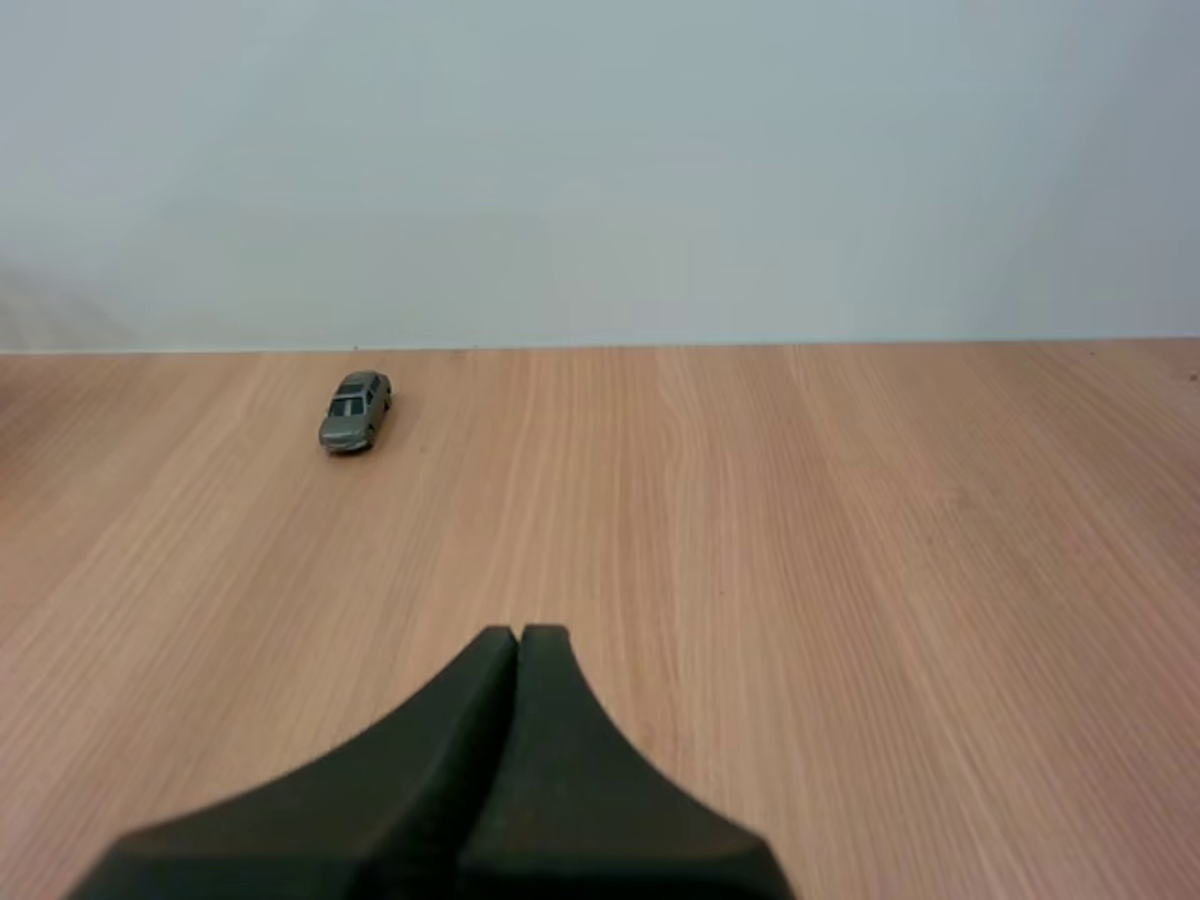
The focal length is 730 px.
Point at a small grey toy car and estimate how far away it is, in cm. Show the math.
Position in the image: (351, 422)
Edge pixels: (333, 402), (381, 424)
Size in pixels = sqrt((381 - 333)^2 + (424 - 402)^2) = 53 px
Physical size: about 2.7 cm
Distance = focal length * physical size / size in pixels = 730 * 2.7 / 53 = 37.2 cm
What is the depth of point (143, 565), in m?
0.321
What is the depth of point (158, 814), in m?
0.228
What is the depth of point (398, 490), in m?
0.362
